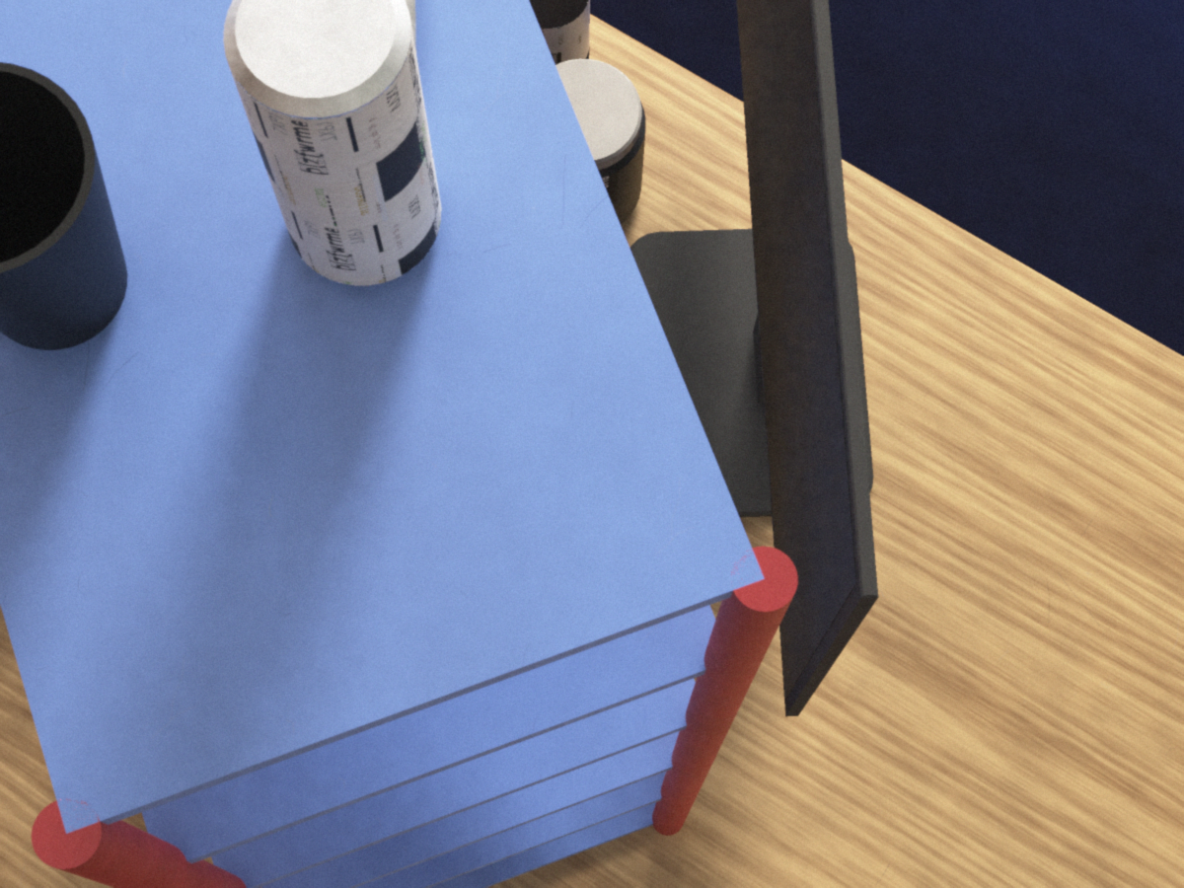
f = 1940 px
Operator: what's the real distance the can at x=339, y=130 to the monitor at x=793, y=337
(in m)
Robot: They're about 0.58 metres apart.
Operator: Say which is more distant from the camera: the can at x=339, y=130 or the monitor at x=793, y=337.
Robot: The monitor is further away.
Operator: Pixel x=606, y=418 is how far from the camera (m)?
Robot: I'd say 0.65 metres.
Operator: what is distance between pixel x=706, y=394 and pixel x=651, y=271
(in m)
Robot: Best guess: 0.10 metres.
